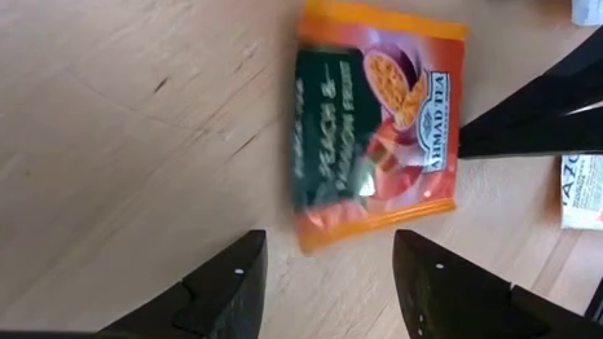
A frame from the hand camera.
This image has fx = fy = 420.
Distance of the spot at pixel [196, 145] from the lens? Its depth is about 0.092m.
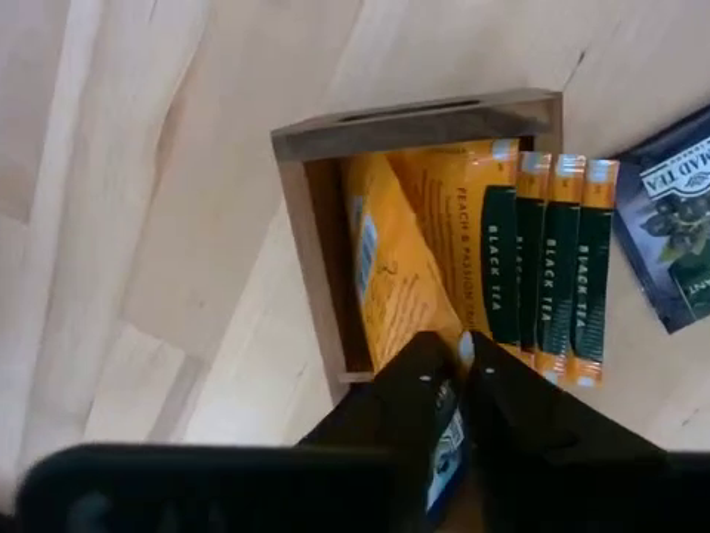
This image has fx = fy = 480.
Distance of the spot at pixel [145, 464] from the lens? Its depth is about 0.036m.
